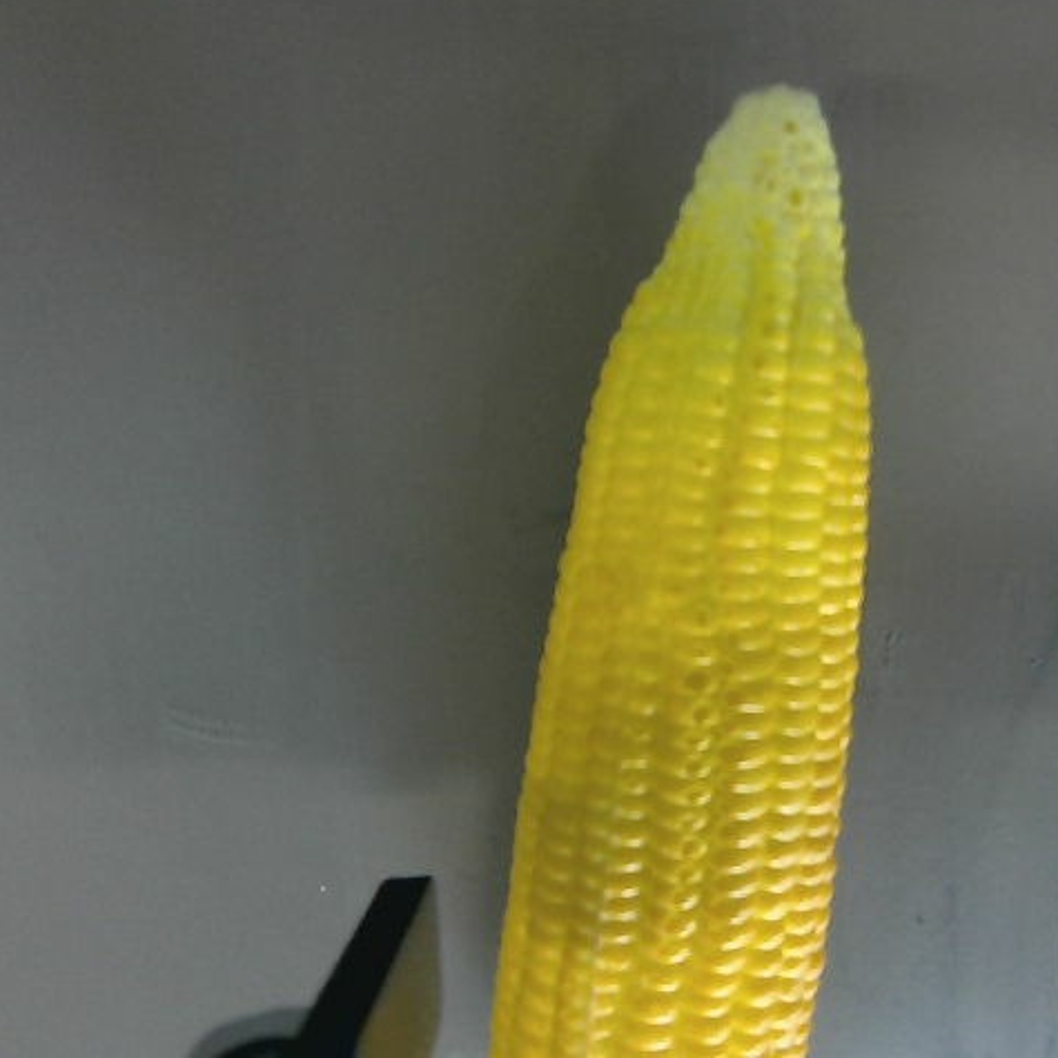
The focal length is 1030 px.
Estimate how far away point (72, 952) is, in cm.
18.7
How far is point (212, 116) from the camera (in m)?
0.163
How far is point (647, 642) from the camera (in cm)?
14.3
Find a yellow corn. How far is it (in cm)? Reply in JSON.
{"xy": [680, 811], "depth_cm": 14.1}
